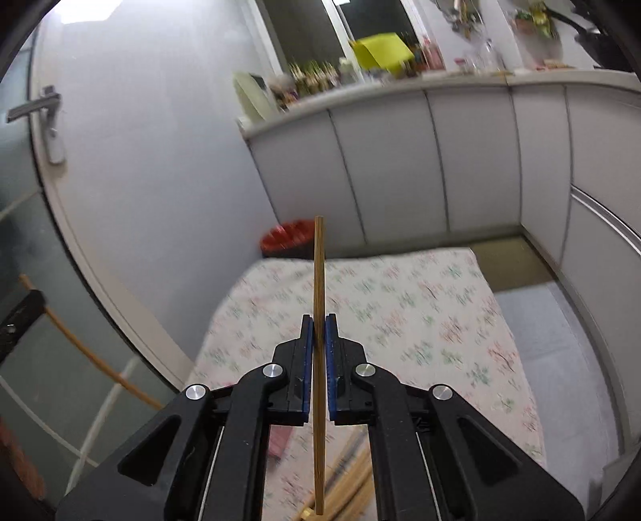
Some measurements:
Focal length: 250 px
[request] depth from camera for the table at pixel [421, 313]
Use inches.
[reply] around 17.0 inches
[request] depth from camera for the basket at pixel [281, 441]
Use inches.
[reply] around 10.9 inches
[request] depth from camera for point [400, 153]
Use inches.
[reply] around 35.7 inches
